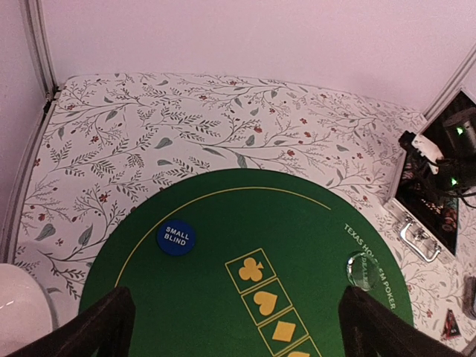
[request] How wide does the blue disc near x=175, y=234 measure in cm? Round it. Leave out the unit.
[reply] 5
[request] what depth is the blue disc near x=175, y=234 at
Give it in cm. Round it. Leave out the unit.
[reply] 31
